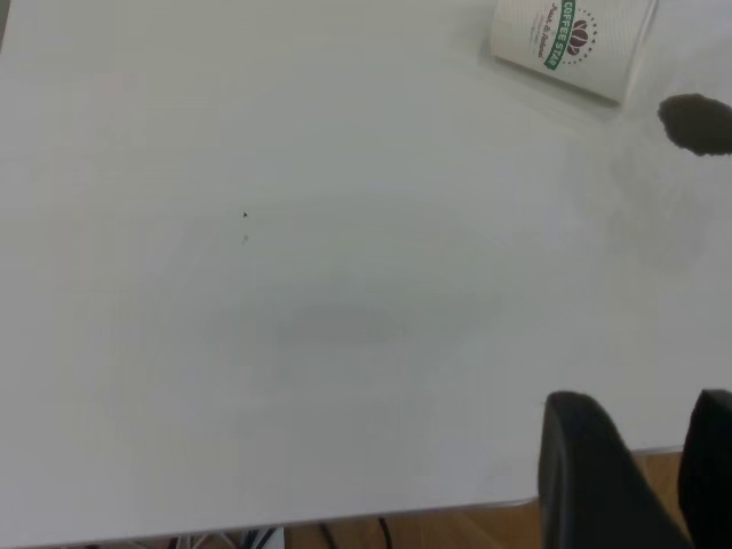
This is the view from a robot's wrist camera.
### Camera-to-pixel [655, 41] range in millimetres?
627

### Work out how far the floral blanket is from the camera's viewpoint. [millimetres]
No floral blanket in this image.

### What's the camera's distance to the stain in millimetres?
587

